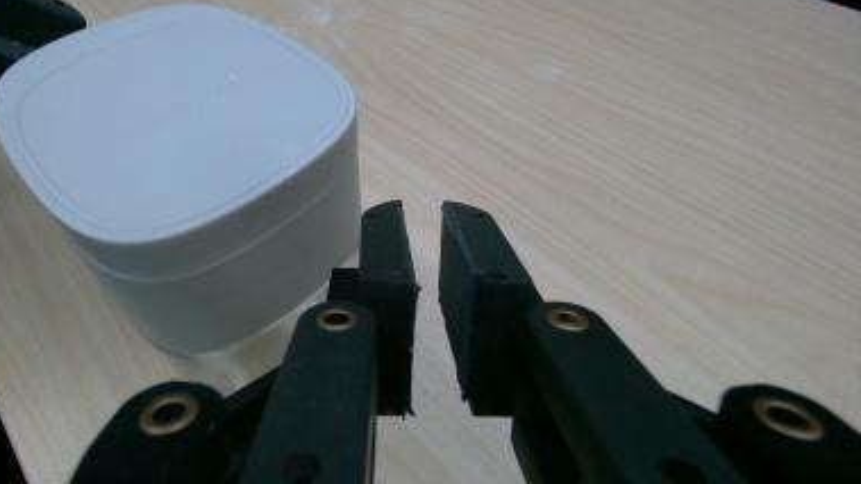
[request] How wide must the gripper open to fit around the container at pixel [173, 114] (inches)? Return JSON.
[reply] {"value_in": 2.8}
[request] How far away does the container at pixel [173, 114] sit from the point where this was shot (inches)? Return JSON.
[reply] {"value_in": 4.6}
